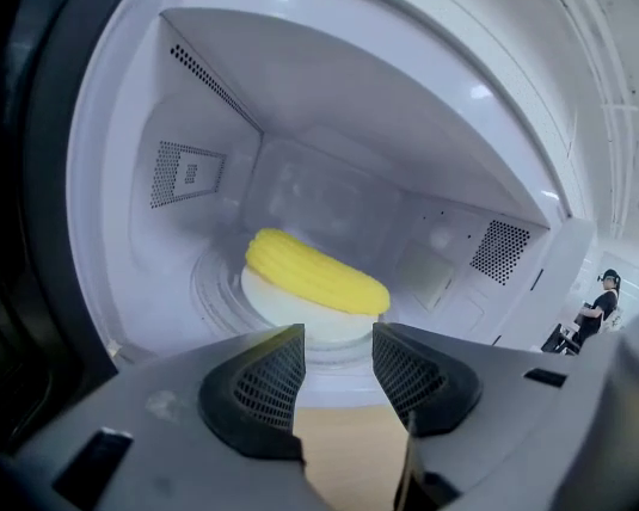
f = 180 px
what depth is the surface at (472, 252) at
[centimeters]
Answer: In this image, the depth of the surface at (472, 252) is roughly 15 centimeters.
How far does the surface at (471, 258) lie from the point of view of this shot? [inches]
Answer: In this image, the depth of the surface at (471, 258) is roughly 6 inches.
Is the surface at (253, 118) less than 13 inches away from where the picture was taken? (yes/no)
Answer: yes
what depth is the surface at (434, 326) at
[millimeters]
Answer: The estimated depth of the surface at (434, 326) from the camera is 168 millimeters.
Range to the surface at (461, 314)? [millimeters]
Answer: Seen from the camera, the surface at (461, 314) lies at a depth of 143 millimeters.
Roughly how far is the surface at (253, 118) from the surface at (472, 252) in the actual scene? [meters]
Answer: The surface at (253, 118) and the surface at (472, 252) sit about 0.31 meters from each other.
